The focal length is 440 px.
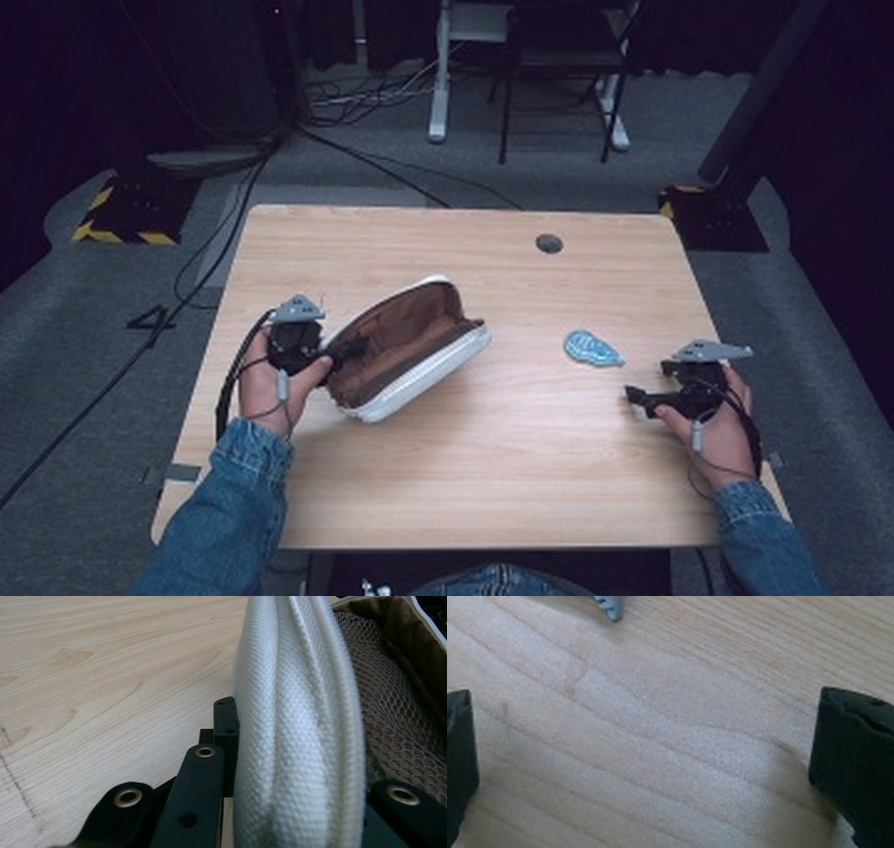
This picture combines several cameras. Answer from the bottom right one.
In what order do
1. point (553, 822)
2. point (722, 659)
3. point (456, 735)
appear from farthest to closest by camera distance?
point (722, 659), point (553, 822), point (456, 735)

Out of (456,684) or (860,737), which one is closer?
(860,737)

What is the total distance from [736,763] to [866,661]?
4.8 cm

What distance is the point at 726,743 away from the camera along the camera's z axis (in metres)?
0.11

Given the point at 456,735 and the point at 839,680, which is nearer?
the point at 456,735

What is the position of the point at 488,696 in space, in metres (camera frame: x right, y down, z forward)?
(-0.046, -0.006, 0.107)

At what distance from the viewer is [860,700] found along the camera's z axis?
8.7 cm

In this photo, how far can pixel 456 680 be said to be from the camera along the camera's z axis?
107 mm

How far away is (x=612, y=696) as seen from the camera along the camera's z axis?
11.2cm

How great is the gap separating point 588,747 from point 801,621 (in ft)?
0.23

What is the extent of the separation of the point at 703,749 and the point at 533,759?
0.04 meters

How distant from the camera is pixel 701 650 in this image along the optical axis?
0.12 metres

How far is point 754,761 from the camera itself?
0.11 metres

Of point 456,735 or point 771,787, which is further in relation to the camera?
point 771,787

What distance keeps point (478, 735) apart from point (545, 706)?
0.02m

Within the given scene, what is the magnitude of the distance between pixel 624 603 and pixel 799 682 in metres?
0.05

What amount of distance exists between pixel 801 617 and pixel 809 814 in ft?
0.18

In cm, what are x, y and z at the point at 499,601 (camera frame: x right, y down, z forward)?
(-4.9, -3.5, 11.9)

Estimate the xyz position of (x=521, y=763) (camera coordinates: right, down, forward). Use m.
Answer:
(-0.035, 0.010, 0.101)

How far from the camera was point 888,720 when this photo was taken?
80 mm

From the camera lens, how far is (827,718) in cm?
8.9

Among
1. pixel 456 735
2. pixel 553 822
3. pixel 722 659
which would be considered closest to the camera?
pixel 456 735

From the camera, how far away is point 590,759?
10.4 centimetres
